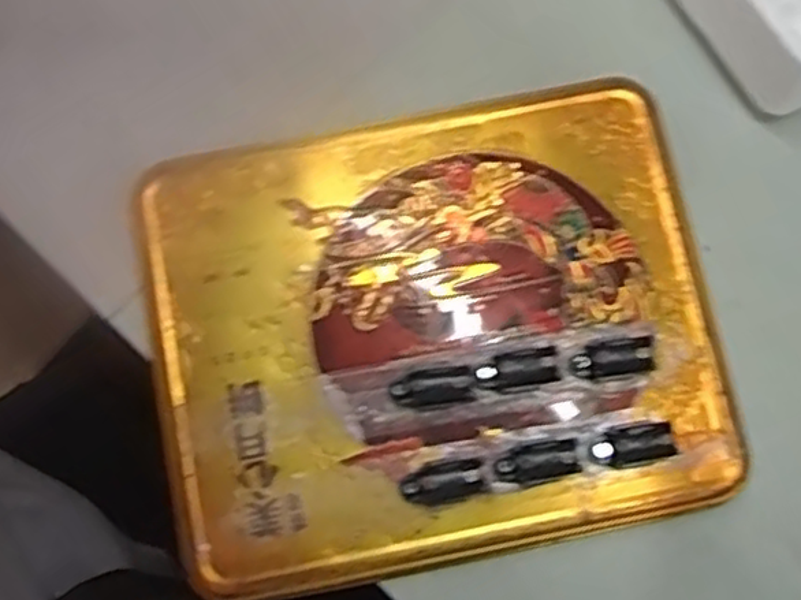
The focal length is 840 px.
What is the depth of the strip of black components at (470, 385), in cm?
35.0
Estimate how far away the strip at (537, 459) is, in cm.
34.5
